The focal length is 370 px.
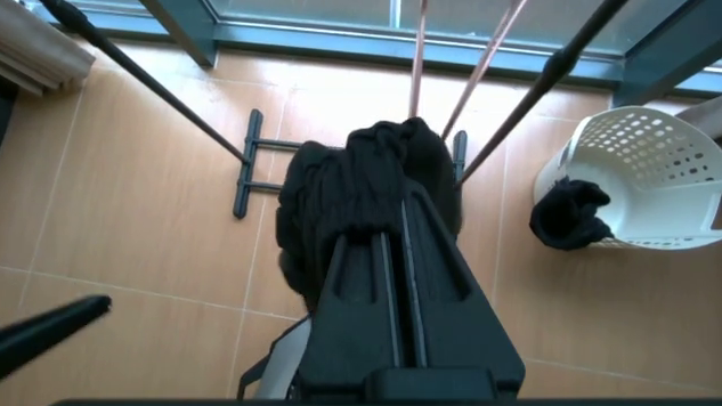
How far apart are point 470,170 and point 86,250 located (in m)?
1.405

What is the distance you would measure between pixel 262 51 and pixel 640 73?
1.331 m

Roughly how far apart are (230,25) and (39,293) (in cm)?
123.5

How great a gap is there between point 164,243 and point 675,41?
1751 millimetres

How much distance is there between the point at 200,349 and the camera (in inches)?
49.97

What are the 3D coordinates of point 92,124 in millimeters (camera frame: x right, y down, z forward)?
(-1078, -315, 1462)

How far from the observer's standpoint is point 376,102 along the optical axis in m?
1.385

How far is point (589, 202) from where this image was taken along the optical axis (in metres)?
0.948

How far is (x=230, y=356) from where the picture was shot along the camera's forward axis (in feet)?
4.131

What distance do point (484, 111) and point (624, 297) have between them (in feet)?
2.587

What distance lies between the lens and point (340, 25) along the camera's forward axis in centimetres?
137.5

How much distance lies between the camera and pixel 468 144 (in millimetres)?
1334

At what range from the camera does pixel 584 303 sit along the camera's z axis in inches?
47.84

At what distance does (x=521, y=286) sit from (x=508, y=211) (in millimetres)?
258

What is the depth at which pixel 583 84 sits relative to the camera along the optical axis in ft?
4.411

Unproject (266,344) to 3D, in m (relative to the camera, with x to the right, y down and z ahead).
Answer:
(-0.325, 0.489, 1.260)

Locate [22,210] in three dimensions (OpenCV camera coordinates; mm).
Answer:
(-1318, 29, 1408)

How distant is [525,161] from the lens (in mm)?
1314
